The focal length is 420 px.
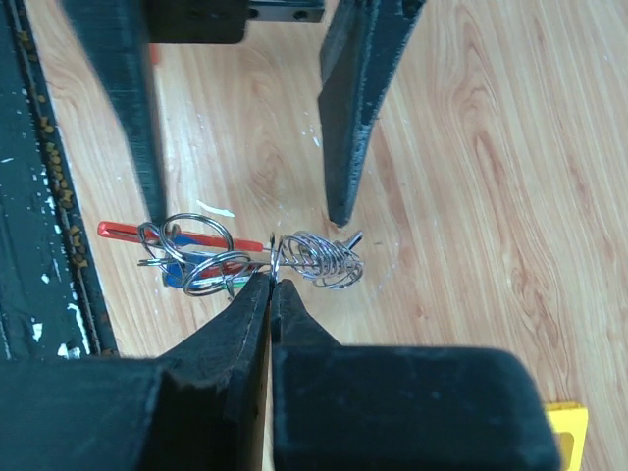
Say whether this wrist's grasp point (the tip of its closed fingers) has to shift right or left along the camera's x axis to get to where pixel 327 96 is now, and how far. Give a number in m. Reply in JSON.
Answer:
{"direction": "right", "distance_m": 0.020}

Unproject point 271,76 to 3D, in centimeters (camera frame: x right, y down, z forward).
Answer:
(-3.8, -14.1, 36.8)

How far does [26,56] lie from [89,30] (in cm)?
31.8

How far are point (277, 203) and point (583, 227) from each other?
28.6cm

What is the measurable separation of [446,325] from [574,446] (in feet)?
0.502

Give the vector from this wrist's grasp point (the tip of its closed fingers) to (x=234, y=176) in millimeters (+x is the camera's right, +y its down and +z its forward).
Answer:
(-55, -69, 214)

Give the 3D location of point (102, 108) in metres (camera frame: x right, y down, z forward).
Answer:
(-0.182, -0.109, 0.349)

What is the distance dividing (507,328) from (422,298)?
0.278 ft

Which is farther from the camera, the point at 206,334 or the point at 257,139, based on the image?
the point at 257,139

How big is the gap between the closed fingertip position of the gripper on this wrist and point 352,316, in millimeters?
237

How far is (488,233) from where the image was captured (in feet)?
1.285

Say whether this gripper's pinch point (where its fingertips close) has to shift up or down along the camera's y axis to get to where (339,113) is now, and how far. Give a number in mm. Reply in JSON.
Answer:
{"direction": "up", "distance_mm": 61}

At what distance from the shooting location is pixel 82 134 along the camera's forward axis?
346mm

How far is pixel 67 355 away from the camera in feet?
1.122

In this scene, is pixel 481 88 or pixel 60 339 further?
pixel 481 88

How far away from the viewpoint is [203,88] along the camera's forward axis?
360mm

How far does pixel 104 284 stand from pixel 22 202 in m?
0.098

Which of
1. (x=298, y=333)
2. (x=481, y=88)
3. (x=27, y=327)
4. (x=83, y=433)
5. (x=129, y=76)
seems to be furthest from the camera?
(x=481, y=88)

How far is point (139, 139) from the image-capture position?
0.124 m

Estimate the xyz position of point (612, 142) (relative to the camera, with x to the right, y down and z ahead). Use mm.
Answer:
(281, -87, 409)

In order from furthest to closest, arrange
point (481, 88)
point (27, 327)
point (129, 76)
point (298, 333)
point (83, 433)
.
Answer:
1. point (481, 88)
2. point (27, 327)
3. point (129, 76)
4. point (298, 333)
5. point (83, 433)

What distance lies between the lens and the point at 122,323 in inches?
13.66

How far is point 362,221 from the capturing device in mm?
377

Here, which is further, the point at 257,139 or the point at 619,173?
the point at 619,173

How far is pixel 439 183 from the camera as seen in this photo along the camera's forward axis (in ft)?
1.268

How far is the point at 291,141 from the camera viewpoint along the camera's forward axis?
1.212 ft
